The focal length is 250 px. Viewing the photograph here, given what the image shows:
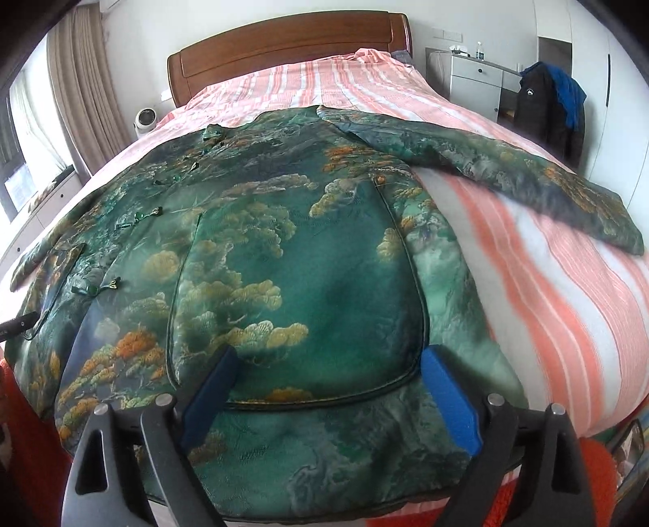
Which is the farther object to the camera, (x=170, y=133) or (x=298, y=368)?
(x=170, y=133)

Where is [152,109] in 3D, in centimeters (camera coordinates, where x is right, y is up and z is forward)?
(-156.2, 149.7, 139.9)

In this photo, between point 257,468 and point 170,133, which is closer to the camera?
point 257,468

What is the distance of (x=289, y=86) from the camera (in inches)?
40.50

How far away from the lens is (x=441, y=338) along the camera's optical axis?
10.3cm

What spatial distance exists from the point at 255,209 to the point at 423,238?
0.11m

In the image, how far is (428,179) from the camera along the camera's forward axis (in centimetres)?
22.1

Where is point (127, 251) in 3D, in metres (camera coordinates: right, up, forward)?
(-0.161, 0.022, 0.150)

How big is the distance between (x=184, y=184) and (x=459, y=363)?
270 millimetres

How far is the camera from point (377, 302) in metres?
0.12

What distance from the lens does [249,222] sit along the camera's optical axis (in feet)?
0.49

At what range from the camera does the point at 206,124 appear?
2.185ft

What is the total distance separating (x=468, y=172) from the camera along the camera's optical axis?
0.21 meters

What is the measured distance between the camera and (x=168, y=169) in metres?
0.28

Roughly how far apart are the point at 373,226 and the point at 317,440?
0.12 meters

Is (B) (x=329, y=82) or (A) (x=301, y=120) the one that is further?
(B) (x=329, y=82)

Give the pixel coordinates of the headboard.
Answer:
(284, 49)

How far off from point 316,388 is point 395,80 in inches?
59.17

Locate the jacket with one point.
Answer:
(292,251)
